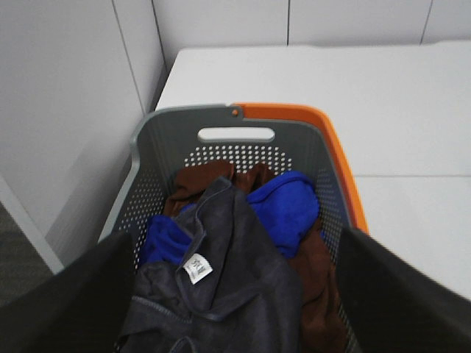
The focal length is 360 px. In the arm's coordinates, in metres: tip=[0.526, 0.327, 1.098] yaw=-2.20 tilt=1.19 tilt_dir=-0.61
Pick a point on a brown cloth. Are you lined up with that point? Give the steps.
Brown cloth: pixel (199, 180)
Spot straight below the gripper: below the picture
Offset right in the picture ≈ -0.060 m
Offset up in the picture ≈ 0.321 m
Picture right, in the arm's axes = (cos(yaw), sin(yaw)) = (cos(-2.20), sin(-2.20)) = (-0.589, -0.808)
Picture up, in the arm's axes = (-sin(yaw), cos(yaw)) = (0.808, -0.589)
Move = offset right * picture right + offset up * picture up = -0.060 * (-0.589, -0.808) + 0.321 * (0.808, -0.589) = (0.295, -0.141) m
Goal = tip + move = (0.526, 0.327) + (0.295, -0.141) = (0.821, 0.186) m
Length of the move = sqrt(0.295^2 + (-0.141)^2) = 0.327 m
Lined up (within 0.02 m)? 0.327 >= 0.02, so no
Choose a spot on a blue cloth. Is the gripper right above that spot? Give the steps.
Blue cloth: pixel (283, 206)
Spot straight below the gripper: below the picture
Offset right in the picture ≈ 0.062 m
Offset up in the picture ≈ 0.256 m
Picture right, in the arm's axes = (cos(yaw), sin(yaw)) = (cos(-2.20), sin(-2.20)) = (-0.589, -0.808)
Picture up, in the arm's axes = (-sin(yaw), cos(yaw)) = (0.808, -0.589)
Move = offset right * picture right + offset up * picture up = 0.062 * (-0.589, -0.808) + 0.256 * (0.808, -0.589) = (0.170, -0.201) m
Goal = tip + move = (0.526, 0.327) + (0.170, -0.201) = (0.696, 0.126) m
Length of the move = sqrt(0.170^2 + (-0.201)^2) = 0.263 m
Lined up (within 0.02 m)? 0.263 >= 0.02, so no
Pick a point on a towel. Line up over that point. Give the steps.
Towel: pixel (243, 301)
Spot straight below the gripper: below the picture
Offset right in the picture ≈ 0.003 m
Offset up in the picture ≈ 0.106 m
Picture right, in the arm's axes = (cos(yaw), sin(yaw)) = (cos(-2.20), sin(-2.20)) = (-0.589, -0.808)
Picture up, in the arm's axes = (-sin(yaw), cos(yaw)) = (0.808, -0.589)
Move = offset right * picture right + offset up * picture up = 0.003 * (-0.589, -0.808) + 0.106 * (0.808, -0.589) = (0.084, -0.065) m
Goal = tip + move = (0.526, 0.327) + (0.084, -0.065) = (0.610, 0.262) m
Length of the move = sqrt(0.084^2 + (-0.065)^2) = 0.106 m
Lined up already (within 0.02 m)? 0.106 >= 0.02, so no
